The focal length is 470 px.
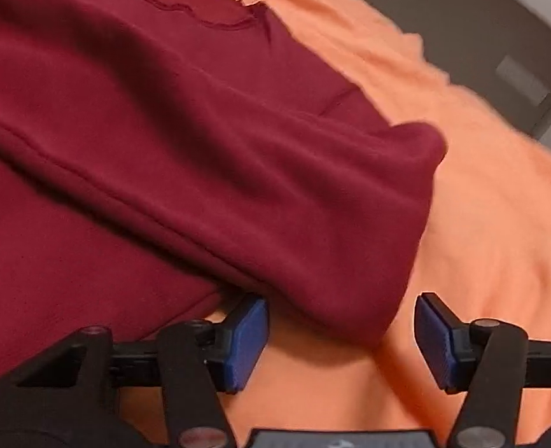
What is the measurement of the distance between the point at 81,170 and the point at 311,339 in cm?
9.8

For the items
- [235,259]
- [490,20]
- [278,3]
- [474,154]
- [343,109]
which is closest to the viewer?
[235,259]

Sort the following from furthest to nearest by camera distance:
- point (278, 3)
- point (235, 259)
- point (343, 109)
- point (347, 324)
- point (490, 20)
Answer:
1. point (490, 20)
2. point (278, 3)
3. point (343, 109)
4. point (347, 324)
5. point (235, 259)

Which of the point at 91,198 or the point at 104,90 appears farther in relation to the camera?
the point at 104,90

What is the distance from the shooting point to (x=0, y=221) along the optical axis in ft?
0.419

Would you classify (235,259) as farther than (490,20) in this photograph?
No

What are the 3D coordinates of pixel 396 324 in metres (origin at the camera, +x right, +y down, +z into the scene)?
(0.047, 0.040, 0.178)

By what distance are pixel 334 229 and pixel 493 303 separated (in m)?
0.093

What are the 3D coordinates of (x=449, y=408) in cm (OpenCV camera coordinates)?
(6.2, 7.0, 15.8)

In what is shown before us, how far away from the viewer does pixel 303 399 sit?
0.146 metres

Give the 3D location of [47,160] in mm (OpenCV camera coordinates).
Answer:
(-75, -19, 141)

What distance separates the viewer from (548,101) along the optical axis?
178.6 cm

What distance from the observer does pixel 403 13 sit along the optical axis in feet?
6.546

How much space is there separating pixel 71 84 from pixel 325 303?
0.123 m

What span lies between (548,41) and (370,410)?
6.912ft

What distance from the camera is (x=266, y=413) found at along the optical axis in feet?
0.448

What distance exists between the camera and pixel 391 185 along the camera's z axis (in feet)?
0.501

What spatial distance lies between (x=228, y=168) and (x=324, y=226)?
0.131 ft

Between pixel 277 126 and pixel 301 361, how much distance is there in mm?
83

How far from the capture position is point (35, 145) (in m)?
0.143

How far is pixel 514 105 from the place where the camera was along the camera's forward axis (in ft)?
6.138

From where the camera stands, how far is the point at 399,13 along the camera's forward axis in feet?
6.576
